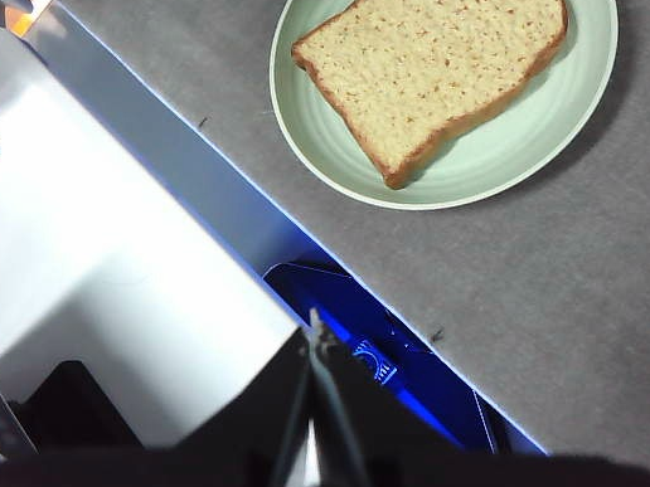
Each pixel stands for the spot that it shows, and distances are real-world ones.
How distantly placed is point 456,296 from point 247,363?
0.134m

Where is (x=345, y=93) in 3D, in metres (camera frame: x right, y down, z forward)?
(0.013, -0.091, 0.344)

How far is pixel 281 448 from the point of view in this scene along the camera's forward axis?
8.5 cm

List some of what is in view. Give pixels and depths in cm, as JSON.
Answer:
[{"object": "bread", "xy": [442, 44], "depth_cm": 33.2}]

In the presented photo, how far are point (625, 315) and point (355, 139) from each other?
0.174 m

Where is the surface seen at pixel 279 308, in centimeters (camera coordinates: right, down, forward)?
(-2.9, 4.1, 35.6)

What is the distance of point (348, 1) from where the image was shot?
1.215 ft

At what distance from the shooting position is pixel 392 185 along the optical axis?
33.2 cm

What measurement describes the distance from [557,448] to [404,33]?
24.5 cm

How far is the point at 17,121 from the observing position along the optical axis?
0.453 m

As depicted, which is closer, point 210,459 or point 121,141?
point 210,459

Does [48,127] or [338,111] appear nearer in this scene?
[338,111]

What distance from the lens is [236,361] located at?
35.8 centimetres

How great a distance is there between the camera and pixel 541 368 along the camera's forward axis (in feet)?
0.994

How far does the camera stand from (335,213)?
0.356 m

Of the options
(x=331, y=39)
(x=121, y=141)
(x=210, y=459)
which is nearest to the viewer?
(x=210, y=459)

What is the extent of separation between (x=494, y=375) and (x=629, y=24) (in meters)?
0.209

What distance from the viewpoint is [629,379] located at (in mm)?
289
